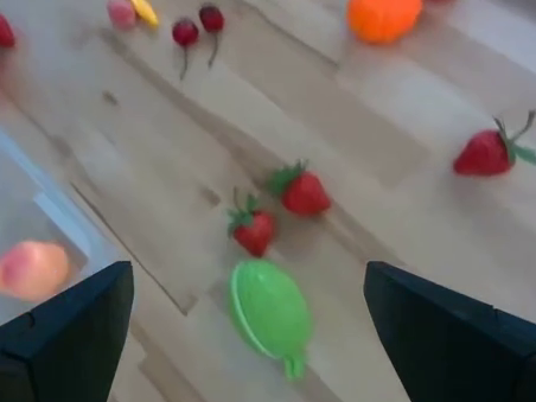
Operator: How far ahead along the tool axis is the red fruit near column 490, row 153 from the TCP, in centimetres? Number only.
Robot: 15.1
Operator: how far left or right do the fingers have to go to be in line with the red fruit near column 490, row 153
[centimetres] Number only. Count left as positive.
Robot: -16.3
